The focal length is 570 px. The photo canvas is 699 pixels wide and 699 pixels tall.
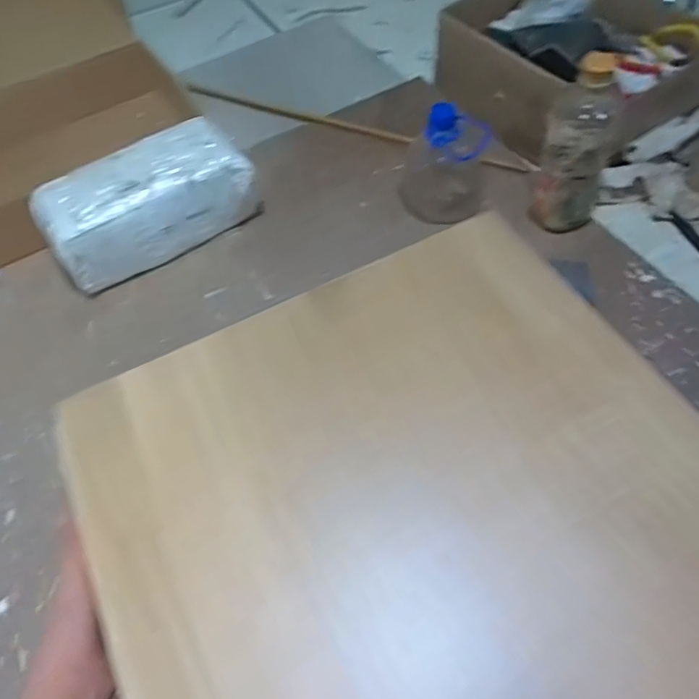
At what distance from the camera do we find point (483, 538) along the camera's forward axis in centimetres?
35.5

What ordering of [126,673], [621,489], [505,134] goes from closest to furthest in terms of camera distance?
[126,673] < [621,489] < [505,134]

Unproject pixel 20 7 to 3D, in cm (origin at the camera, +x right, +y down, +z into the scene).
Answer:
(-48.5, -50.5, 84.3)

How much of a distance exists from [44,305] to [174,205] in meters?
0.20

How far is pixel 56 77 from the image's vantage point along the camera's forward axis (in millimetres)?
833

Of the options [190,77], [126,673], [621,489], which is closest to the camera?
[126,673]

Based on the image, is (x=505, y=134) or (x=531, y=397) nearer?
(x=531, y=397)

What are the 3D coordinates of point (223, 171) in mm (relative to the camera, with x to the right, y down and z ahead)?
(-152, -215, 692)

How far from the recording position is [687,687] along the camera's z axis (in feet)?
1.00

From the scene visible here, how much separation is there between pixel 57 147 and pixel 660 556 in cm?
92.8

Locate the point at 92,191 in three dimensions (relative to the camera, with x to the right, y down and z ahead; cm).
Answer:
(-29.0, -17.9, 64.6)

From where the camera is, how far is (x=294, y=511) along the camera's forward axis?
14.94 inches

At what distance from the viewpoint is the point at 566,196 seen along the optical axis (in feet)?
2.14

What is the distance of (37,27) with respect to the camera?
856 mm

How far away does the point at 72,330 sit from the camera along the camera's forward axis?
2.221 ft

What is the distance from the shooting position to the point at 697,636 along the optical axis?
1.044ft

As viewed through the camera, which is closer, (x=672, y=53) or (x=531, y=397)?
(x=531, y=397)

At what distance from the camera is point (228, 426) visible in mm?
422

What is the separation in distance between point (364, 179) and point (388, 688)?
63.7 centimetres

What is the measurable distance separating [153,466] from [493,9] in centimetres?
82.8

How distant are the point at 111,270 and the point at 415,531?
19.73 inches

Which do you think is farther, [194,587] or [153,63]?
[153,63]

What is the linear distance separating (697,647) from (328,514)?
8.73 inches
